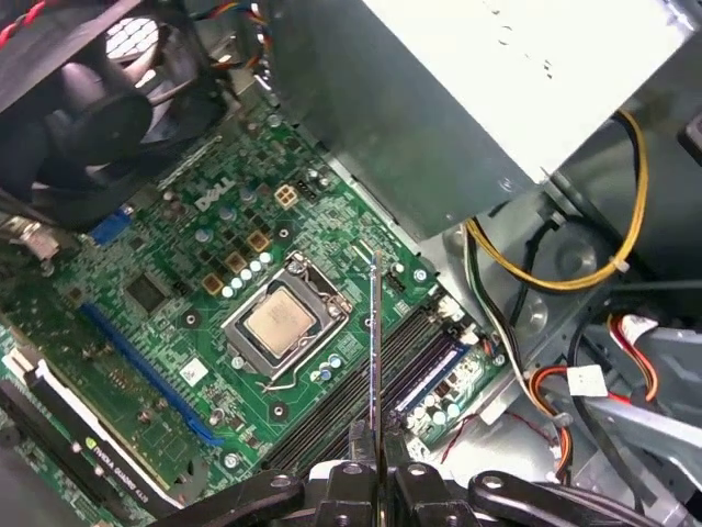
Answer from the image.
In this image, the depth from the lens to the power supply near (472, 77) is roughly 13.3 cm.
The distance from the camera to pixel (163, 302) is 25.5 cm.
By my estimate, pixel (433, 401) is 25.7 cm from the camera.
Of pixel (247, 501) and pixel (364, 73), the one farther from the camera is pixel (364, 73).
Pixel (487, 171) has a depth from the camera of 15.0 cm.
